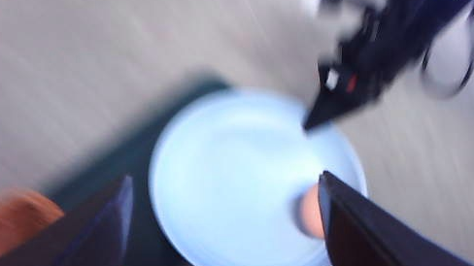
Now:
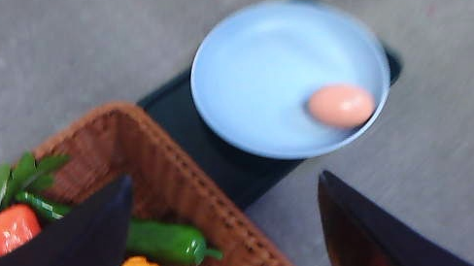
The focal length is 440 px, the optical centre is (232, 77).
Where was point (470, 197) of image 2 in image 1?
hidden
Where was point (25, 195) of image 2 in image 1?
out of view
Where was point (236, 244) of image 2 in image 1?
out of view
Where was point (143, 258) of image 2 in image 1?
out of view
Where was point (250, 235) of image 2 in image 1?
out of view
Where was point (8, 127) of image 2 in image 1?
out of view
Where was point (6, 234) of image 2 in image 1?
out of view
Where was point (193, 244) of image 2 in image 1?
out of view
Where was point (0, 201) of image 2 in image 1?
out of view
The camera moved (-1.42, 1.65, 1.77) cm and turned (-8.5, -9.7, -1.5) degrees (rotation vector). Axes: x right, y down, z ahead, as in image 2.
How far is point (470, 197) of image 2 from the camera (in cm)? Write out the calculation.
In image 1: hidden, so can't triangulate
Depth: about 40.7 cm
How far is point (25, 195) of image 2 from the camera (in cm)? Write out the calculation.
In image 1: out of view, so can't triangulate
Depth: about 37.1 cm
